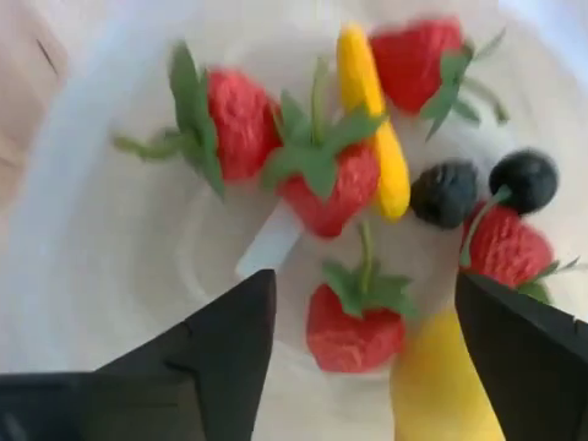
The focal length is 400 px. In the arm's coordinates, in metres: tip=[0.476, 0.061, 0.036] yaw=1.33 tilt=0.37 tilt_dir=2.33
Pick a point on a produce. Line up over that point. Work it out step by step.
Produce: pixel (348, 328)
Where the gripper would land: (354, 268)
Offset right in the picture: about -0.004 m
Offset up in the picture: about -0.016 m
Picture right, in the arm's axes = (cos(yaw), sin(yaw)) = (cos(1.33), sin(1.33)) = (0.238, 0.971)
Picture up, in the arm's axes = (-sin(yaw), cos(yaw)) = (-0.971, 0.238)
Move = offset right * picture right + offset up * picture up = -0.004 * (0.238, 0.971) + (-0.016) * (-0.971, 0.238) = (0.015, -0.008) m
Goal = tip + move = (0.476, 0.061) + (0.015, -0.008) = (0.491, 0.053) m
Distance to move = sqrt(0.015^2 + (-0.008)^2) = 0.017 m
Lined up already (within 0.02 m)? 0.017 < 0.02, so yes
